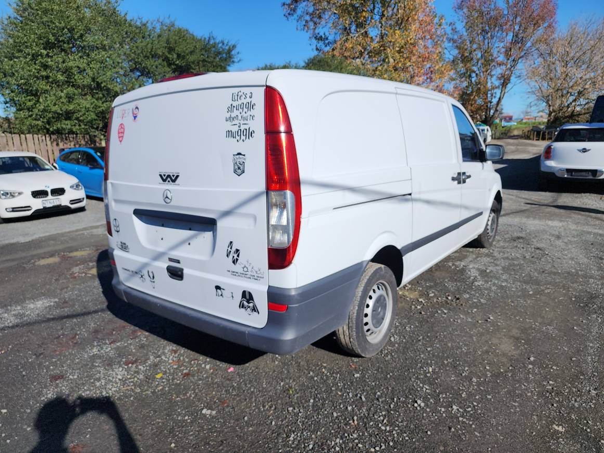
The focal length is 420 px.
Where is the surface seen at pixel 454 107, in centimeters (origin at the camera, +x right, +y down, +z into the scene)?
(168, -131, 461)

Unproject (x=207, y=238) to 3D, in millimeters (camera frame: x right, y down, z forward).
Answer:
(-606, 77, 2693)

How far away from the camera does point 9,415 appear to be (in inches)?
105

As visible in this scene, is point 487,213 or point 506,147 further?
point 506,147

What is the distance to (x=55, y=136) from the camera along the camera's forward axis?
15.6 metres

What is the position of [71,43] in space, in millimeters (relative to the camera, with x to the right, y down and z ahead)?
(-8682, -6878, 15760)

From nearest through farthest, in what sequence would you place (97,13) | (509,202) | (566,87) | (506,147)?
(509,202), (97,13), (506,147), (566,87)

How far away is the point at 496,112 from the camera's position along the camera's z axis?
36199 mm

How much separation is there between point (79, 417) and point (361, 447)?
69.1 inches

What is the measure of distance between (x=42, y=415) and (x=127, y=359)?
28.2 inches

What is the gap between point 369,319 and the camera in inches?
125

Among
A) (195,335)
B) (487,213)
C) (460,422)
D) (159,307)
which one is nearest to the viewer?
(460,422)

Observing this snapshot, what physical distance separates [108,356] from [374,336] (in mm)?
2122

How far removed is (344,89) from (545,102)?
4484 centimetres

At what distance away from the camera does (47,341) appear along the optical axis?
3592 mm

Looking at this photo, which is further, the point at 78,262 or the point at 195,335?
the point at 78,262

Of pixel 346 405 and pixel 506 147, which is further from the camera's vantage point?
pixel 506 147

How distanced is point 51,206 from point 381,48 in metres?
13.4

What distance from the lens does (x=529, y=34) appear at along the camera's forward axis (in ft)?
106

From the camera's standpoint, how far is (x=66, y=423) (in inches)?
102

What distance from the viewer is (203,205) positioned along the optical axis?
104 inches

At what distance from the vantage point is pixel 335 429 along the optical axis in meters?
2.49

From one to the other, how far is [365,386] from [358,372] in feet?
0.57
